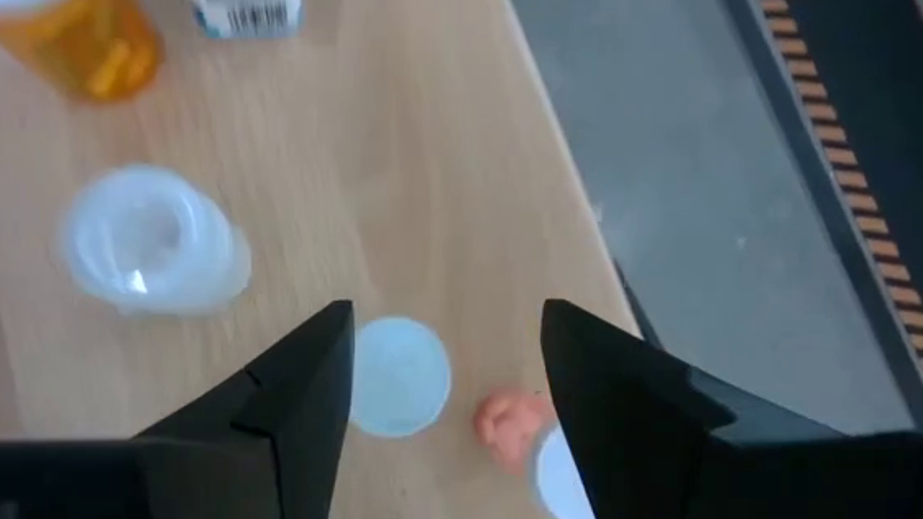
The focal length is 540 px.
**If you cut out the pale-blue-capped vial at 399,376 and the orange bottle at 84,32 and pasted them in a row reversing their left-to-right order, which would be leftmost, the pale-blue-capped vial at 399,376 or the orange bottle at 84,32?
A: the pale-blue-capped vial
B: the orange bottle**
A

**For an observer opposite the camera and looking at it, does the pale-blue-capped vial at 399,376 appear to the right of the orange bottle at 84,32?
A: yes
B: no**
B

